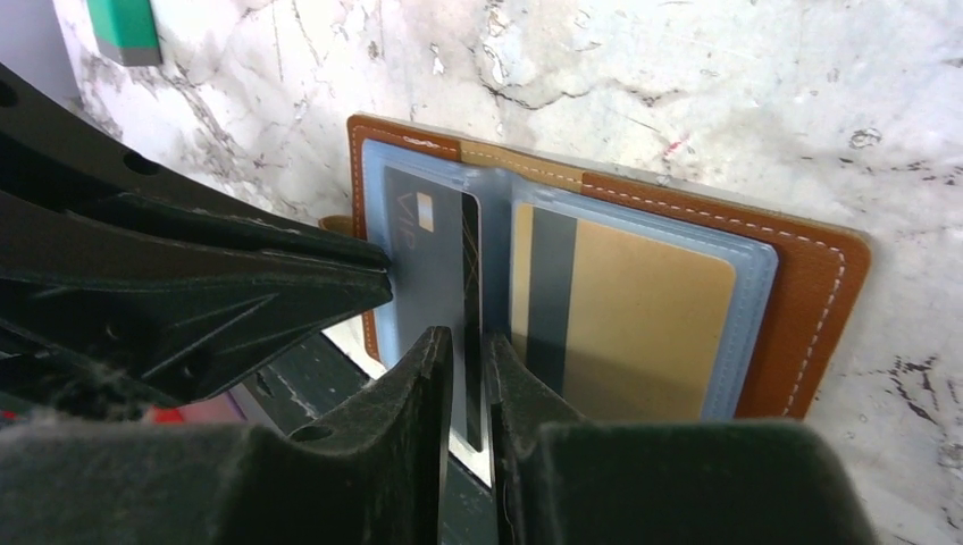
1. If the gold credit card seen at x=620, y=295 were pushed straight away from the grey credit card seen at x=433, y=212, which way would it move from the camera's view, right or left?
A) left B) right
B
2. Measuring how far the gold credit card seen at x=620, y=295 is from the grey credit card seen at x=433, y=212, with the tape's end hooked on the grey credit card seen at x=433, y=212, which way does the tape run across the photo: right or left?
A) right B) left
A
